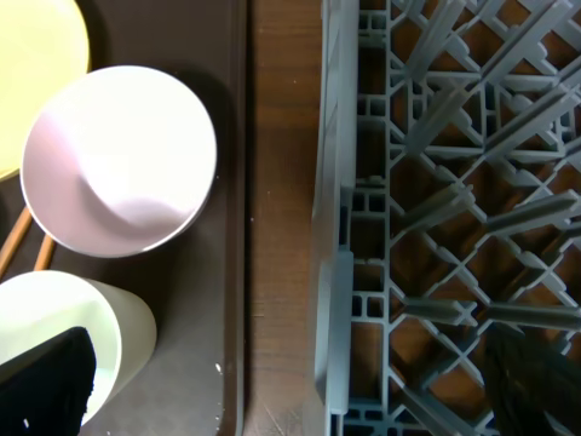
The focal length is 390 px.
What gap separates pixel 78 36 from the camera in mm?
291

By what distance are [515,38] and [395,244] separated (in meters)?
0.14

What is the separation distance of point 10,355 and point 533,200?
30.8cm

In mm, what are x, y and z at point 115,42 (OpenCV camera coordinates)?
(-135, -135, 297)

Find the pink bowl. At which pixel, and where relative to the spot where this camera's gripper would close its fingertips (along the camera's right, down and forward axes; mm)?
(120, 158), offset (-117, -77, 178)

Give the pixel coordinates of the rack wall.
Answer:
[338, 242]

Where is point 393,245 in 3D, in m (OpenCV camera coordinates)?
(0.068, 0.018, 0.263)

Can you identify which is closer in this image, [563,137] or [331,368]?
[331,368]

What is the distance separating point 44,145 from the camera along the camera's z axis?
9.27 inches

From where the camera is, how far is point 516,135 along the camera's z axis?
234mm

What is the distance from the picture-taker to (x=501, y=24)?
28.3 cm

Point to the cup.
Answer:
(40, 333)

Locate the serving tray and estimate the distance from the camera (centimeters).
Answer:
[229,242], 26.7 centimeters

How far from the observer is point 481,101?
0.888 ft

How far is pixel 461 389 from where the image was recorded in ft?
0.81

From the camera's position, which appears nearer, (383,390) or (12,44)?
(383,390)

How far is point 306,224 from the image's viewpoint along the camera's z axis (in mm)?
270

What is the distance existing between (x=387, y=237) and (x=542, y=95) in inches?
5.93

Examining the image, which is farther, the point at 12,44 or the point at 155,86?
the point at 12,44

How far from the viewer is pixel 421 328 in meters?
0.26

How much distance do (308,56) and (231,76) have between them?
59 millimetres
